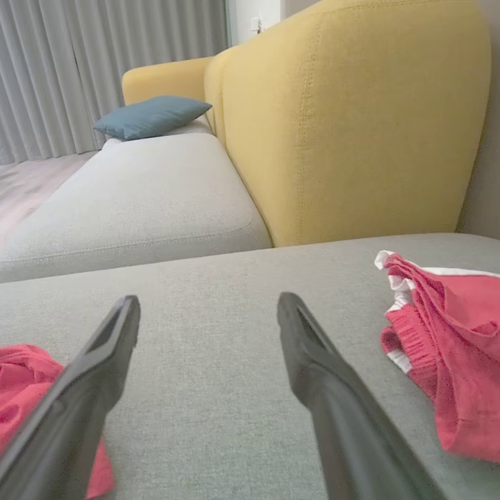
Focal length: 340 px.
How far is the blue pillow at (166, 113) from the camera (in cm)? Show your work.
True size ≈ 51.8 cm
Opposite edges: (103, 133), (202, 102)
Apparent size = √((202 − 103)² + (133 − 102)²) = 104 px
Distance = focal length × true size / apparent size = 340 × 51.8 / 104 = 169.3 cm
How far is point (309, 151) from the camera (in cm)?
52.0
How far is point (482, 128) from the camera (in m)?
0.517
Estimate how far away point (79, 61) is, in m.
3.206
